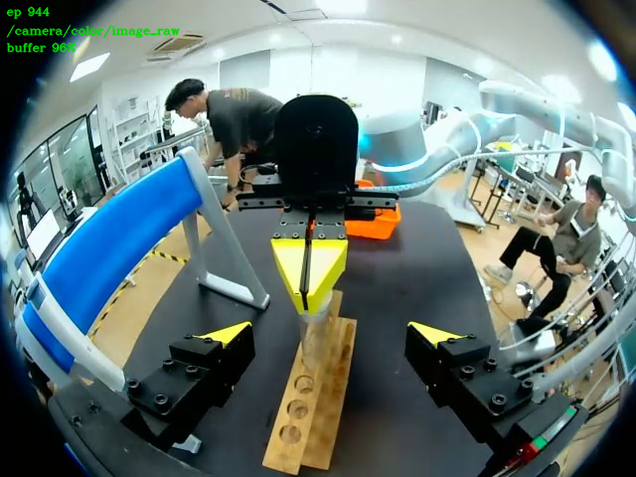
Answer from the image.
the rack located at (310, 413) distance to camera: 16cm
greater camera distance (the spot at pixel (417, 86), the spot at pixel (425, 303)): the spot at pixel (417, 86)
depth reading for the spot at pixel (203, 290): 37cm
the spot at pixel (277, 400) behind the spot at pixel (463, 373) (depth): 19cm
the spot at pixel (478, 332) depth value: 31cm
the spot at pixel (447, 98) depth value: 347cm
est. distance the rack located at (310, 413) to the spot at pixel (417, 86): 553cm
